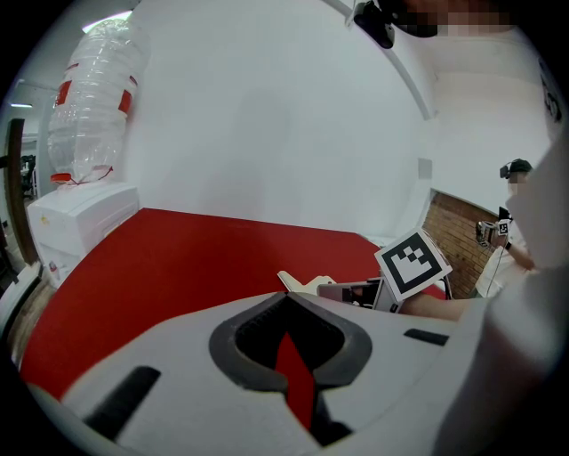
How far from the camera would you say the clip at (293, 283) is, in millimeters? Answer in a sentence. Looking through the camera, the clip at (293, 283) is about 269 millimeters away.
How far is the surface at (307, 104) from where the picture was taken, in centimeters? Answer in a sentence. From the lens, the surface at (307, 104) is about 44.2 centimeters away.
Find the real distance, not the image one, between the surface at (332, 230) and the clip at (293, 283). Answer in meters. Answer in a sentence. The real-world distance between the surface at (332, 230) and the clip at (293, 283) is approximately 0.583 meters.
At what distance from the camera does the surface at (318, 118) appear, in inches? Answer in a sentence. In this image, the depth of the surface at (318, 118) is roughly 19.0 inches.
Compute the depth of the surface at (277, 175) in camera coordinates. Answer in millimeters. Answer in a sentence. The surface at (277, 175) lies at roughly 527 millimeters from the camera.
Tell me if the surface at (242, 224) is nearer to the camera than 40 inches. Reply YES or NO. YES.
